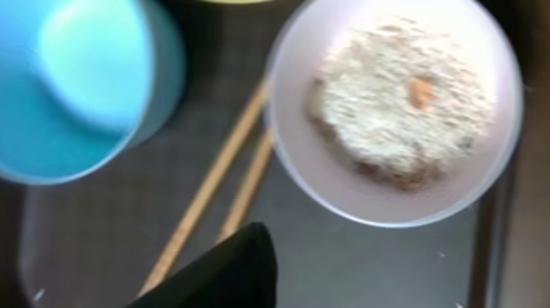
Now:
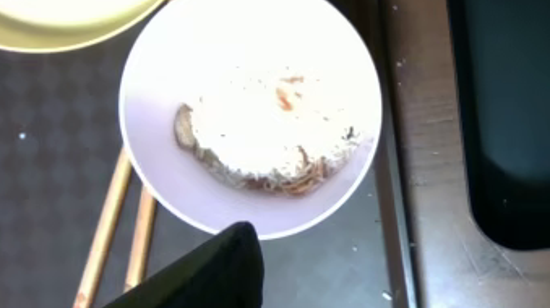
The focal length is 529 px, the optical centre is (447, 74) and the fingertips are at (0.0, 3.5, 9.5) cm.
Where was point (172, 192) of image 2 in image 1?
[296, 157]
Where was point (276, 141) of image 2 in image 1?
[397, 133]
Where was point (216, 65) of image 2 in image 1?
[359, 48]
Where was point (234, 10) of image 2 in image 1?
[393, 1]
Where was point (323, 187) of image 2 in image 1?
[432, 189]
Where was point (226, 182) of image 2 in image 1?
[340, 160]
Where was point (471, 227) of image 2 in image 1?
out of view
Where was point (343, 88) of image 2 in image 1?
[472, 98]
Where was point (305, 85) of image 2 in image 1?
[437, 87]
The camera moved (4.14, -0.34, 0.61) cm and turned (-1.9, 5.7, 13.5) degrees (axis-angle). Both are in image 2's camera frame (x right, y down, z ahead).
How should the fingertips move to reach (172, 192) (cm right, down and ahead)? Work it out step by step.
Match in image 1: (296, 157)
Lens distortion: small
Corrected for the turn = (296, 157) rotated by (1.9, -5.7, -13.5) degrees = (261, 182)
Shift in x = 261 - 172 = 89 px
Pixels from centre = 261 - 447 = -186 px
Depth = (focal length · move right - pixels from centre · move ahead) / shift = (529 · 4.14 - (-186) · 0.61) / 89 = (2190.06 - (-113.46)) / 89 = 2303.52 / 89 = 25.9 cm
Right of the camera ≈ -13.7 cm
Down from the camera ≈ 5.8 cm
From the fingertips = (right, down, depth) - fingertips = (-13.7, 5.8, 25.9) - (0.0, 3.5, 9.5) = (-13.7, 2.3, 16.4) cm
Is that point where the fingertips would close? no
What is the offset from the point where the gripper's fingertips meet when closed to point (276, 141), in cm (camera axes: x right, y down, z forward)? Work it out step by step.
Match in image 1: (397, 133)
Lens distortion: small
Corrected for the turn = (397, 133) rotated by (1.9, -5.7, -13.5) degrees = (357, 132)
Shift in x = 357 - 276 = 81 px
Pixels from centre = 357 - 447 = -90 px
Depth = (focal length · move right - pixels from centre · move ahead) / shift = (529 · 4.14 - (-90) · 0.61) / 81 = (2190.06 - (-54.9)) / 81 = 2244.96 / 81 = 27.7 cm
Right of the camera = (x - centre x) · depth / focal length = (276 - 447) · 27.7 / 529 = -9.0 cm
Down from the camera = (y - centre y) · depth / focal length = (141 - 74) · 27.7 / 529 = 3.5 cm
From the fingertips = (right, down, depth) - fingertips = (-9.0, 3.5, 27.7) - (0.0, 3.5, 9.5) = (-9.0, 0.0, 18.2) cm
Is that point where the fingertips would close? no
